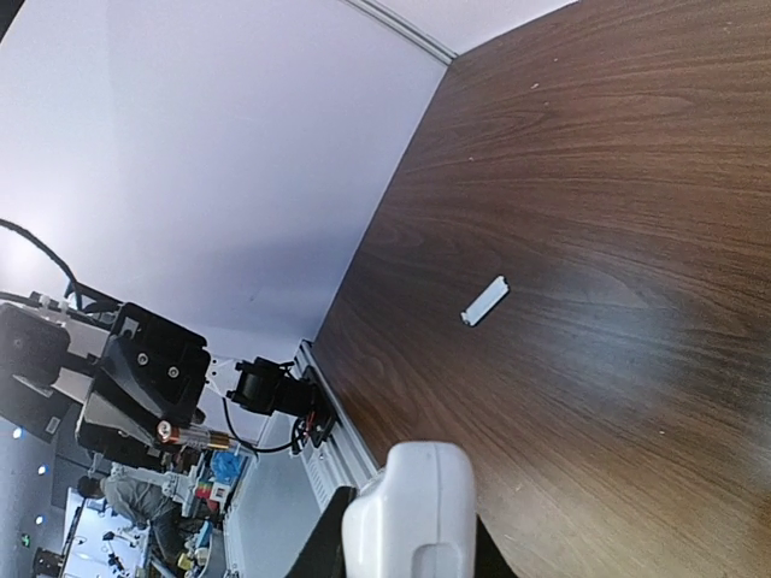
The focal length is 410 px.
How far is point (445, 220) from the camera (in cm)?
55.5
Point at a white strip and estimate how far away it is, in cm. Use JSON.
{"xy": [496, 292], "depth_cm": 40.5}
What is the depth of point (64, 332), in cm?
18.1
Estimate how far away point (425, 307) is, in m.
0.511
